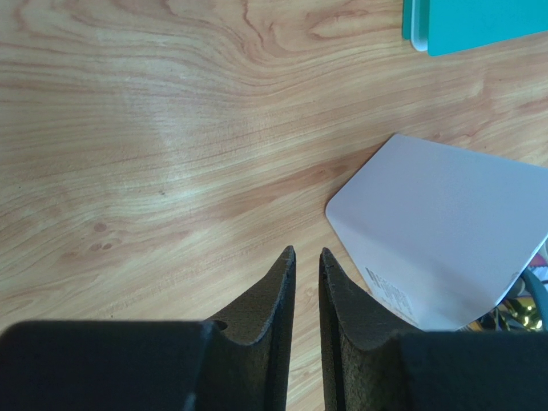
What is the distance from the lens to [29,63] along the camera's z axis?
154mm

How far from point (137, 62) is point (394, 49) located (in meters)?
0.175

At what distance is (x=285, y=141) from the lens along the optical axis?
0.234 metres

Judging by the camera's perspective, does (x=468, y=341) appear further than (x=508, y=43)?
No

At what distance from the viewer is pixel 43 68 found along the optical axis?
0.515 ft

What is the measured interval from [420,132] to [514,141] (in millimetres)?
191

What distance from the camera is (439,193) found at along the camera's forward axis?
221 mm

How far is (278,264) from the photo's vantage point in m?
0.123

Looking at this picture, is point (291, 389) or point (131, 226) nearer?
point (131, 226)

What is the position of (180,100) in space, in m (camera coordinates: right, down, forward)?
(-0.046, -0.053, 0.190)

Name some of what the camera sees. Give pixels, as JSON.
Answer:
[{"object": "green folder", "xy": [496, 17]}]

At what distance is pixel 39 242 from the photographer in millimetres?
179

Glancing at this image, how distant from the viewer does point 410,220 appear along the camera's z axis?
22.1 centimetres

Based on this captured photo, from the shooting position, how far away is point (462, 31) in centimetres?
25.8

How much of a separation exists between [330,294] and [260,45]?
6.13 inches

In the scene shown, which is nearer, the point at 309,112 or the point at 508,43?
the point at 309,112

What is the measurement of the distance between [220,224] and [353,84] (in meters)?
0.129

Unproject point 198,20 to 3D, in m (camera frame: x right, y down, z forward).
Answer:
(-0.036, -0.089, 0.181)
